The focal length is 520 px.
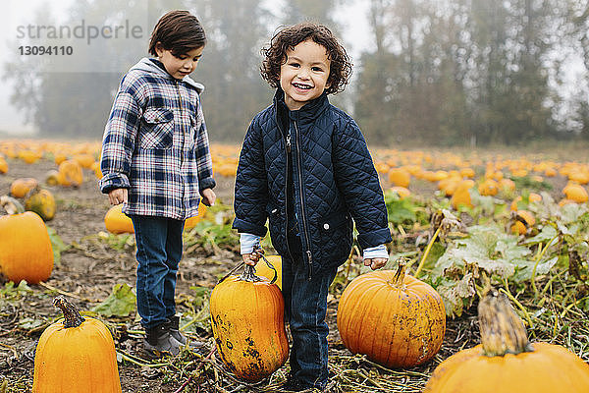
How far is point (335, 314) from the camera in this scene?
3.10m

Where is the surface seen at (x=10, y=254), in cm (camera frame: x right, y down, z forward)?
(-182, 37, 336)

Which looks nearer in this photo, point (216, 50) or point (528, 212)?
point (528, 212)

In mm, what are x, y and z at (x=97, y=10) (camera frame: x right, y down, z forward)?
(-14909, -14091, 39750)

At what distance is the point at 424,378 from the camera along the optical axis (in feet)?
7.59

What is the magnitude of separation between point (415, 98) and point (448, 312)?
2057 centimetres

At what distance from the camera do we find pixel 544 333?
8.63ft

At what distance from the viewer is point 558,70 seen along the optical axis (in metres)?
19.9

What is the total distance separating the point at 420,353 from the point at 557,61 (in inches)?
818

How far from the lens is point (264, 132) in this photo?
7.02 feet

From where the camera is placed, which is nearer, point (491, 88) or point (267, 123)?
point (267, 123)

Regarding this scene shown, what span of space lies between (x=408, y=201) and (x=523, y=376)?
3489mm

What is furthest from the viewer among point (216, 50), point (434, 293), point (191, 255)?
point (216, 50)

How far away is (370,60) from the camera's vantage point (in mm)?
22062

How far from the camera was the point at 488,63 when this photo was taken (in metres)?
21.2

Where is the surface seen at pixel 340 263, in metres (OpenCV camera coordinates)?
(0.18, 0.27, 2.12)

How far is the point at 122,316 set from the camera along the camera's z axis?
297cm

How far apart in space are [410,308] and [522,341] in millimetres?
1005

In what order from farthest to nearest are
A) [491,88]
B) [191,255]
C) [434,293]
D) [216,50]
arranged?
[216,50], [491,88], [191,255], [434,293]

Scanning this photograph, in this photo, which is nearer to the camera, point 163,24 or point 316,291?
point 316,291

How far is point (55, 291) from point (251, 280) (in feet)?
5.84

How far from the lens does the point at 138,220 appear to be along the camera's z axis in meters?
2.57

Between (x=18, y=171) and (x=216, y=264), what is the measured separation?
7.26 m
